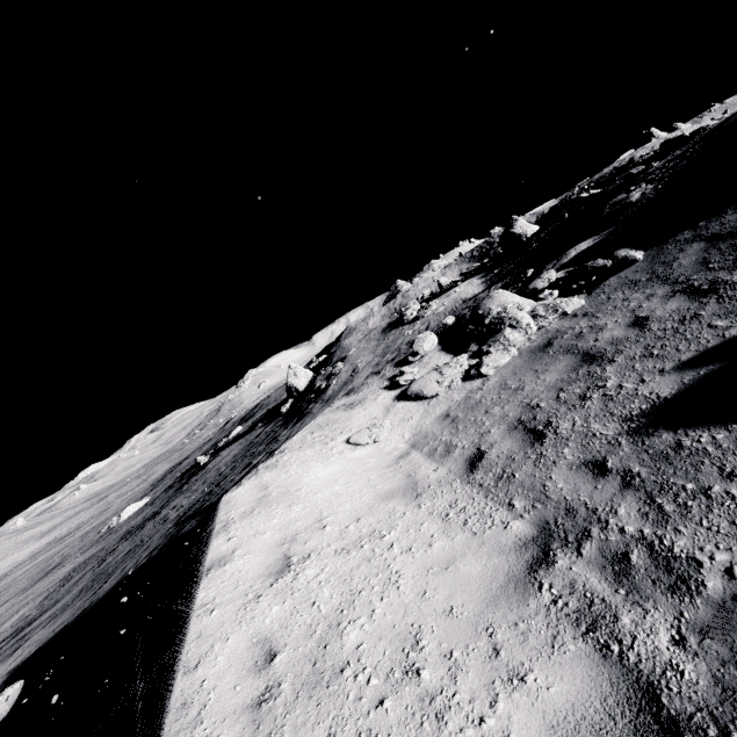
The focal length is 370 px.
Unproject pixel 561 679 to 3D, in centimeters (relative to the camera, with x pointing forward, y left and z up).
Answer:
(259, -135, -218)

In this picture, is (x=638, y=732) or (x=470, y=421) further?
(x=470, y=421)

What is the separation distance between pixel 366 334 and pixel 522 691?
38925mm

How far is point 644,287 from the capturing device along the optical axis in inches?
321

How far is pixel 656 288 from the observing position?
7765 millimetres

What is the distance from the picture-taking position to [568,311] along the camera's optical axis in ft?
30.8

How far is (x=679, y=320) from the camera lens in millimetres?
6175

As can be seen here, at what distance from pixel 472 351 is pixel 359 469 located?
4933 mm

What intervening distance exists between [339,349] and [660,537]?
3846 centimetres

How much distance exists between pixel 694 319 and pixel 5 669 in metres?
37.5

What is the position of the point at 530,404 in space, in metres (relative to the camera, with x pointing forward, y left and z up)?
(6.68, -2.93, -0.65)

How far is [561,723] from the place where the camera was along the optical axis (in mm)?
2340

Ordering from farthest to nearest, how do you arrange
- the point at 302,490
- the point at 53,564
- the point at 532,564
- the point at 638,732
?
1. the point at 53,564
2. the point at 302,490
3. the point at 532,564
4. the point at 638,732

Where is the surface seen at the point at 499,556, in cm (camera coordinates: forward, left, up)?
(396, -140, -201)

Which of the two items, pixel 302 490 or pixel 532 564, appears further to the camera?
pixel 302 490

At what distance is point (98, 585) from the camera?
27.0 m

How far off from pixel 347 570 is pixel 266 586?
3.39ft

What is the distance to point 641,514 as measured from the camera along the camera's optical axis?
3614mm

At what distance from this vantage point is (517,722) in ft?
7.95

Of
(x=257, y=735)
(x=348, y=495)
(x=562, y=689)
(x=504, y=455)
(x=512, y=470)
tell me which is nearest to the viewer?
(x=562, y=689)

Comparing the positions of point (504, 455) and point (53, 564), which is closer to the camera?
point (504, 455)

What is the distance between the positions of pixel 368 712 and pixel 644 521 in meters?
2.96

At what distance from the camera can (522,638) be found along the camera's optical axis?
9.75ft
